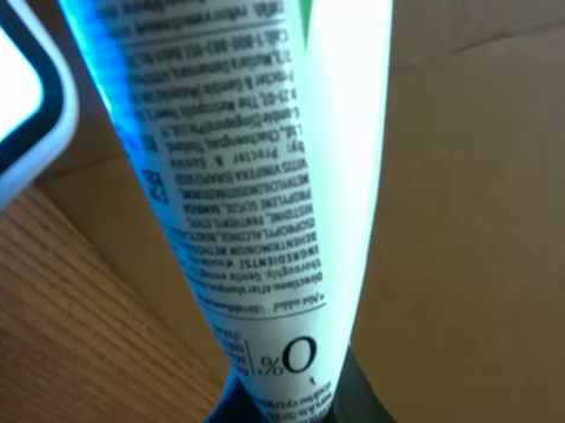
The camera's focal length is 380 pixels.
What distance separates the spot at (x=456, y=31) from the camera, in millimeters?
The camera is 170 mm from the spot at (x=456, y=31).
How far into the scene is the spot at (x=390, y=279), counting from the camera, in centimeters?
The camera is 27.5 cm from the spot at (x=390, y=279).
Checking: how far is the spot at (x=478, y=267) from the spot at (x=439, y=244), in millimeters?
Roughly 41 mm in a straight line.
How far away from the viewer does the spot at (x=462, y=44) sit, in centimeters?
It's roughly 17.3 cm from the lens.
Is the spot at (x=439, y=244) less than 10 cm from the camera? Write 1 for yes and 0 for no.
0
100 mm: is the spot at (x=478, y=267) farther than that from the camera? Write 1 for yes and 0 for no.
1
